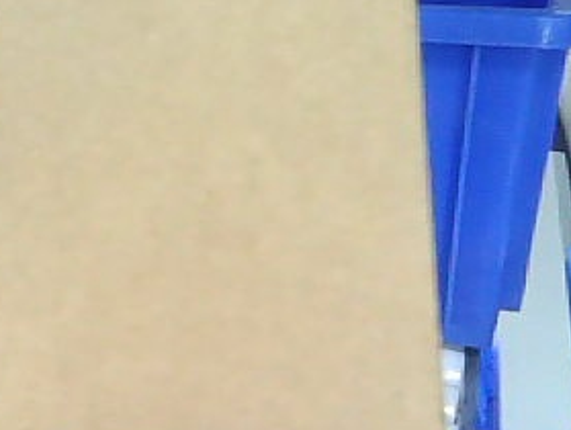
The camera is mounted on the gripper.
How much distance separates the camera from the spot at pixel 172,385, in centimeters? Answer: 9.0 centimeters
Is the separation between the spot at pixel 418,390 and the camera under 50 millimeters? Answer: nope
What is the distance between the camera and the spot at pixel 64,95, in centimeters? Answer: 9.8 centimeters
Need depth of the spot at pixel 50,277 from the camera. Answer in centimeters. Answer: 9.2 centimeters
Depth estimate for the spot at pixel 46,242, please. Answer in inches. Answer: 3.7 inches
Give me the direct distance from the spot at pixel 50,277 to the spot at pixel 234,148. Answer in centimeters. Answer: 2.1 centimeters
